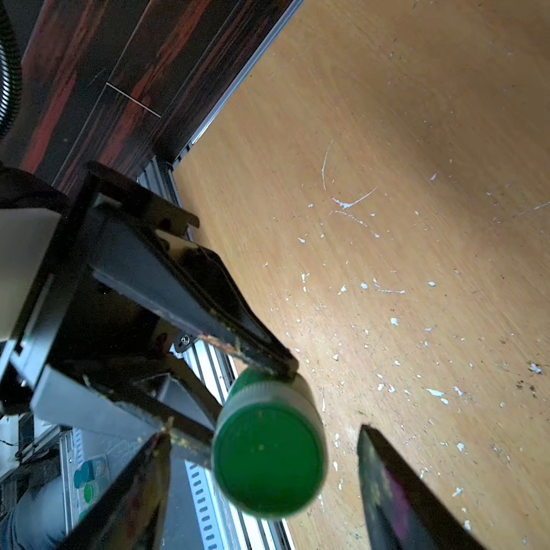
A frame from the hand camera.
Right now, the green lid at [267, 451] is 1.6 cm from the gripper tips.
